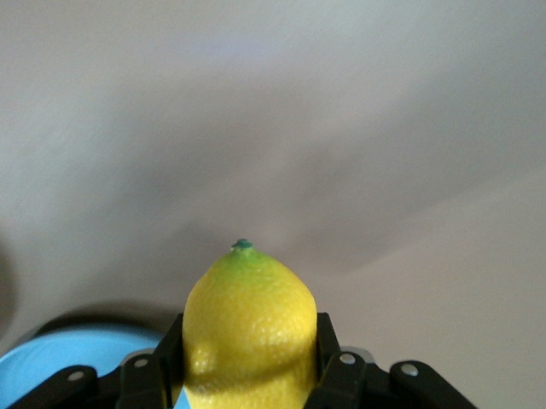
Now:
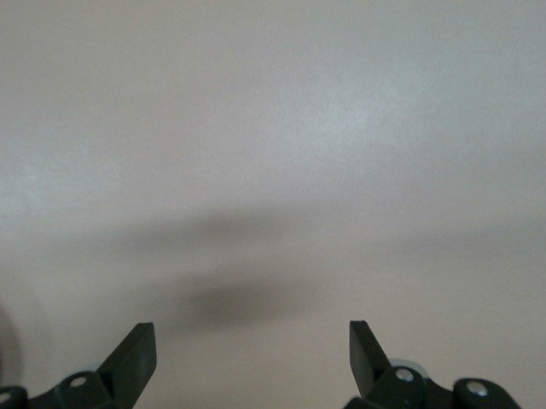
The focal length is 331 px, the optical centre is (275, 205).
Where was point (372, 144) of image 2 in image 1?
out of view
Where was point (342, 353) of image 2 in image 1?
out of view
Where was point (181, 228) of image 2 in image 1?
[438, 157]
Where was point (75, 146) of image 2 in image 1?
[251, 75]
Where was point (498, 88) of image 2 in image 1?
out of view
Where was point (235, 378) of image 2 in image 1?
[513, 319]
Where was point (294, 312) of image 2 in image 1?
out of view
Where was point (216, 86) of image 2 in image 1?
out of view
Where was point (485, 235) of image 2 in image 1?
out of view
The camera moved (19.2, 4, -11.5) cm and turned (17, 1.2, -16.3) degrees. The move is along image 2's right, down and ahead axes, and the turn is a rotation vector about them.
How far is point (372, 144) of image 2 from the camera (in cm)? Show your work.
Match in image 1: out of view, so can't triangulate
Depth ~ 31.3 cm
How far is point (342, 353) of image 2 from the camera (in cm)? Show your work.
Match in image 1: out of view, so can't triangulate
Depth ~ 33.9 cm
